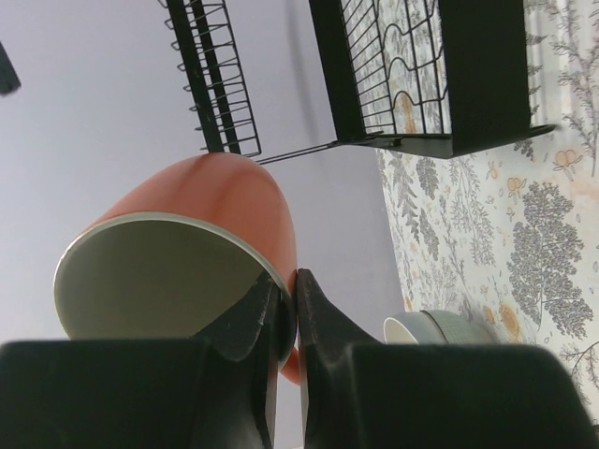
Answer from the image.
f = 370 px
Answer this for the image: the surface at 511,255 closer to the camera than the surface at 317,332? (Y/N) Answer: N
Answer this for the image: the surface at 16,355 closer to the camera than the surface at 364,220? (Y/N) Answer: Y
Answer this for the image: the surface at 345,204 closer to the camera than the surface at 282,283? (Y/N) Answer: N
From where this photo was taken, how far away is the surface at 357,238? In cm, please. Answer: That's 71.7 cm.
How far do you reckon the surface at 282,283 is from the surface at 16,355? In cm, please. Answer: It comes to 8.7 cm.
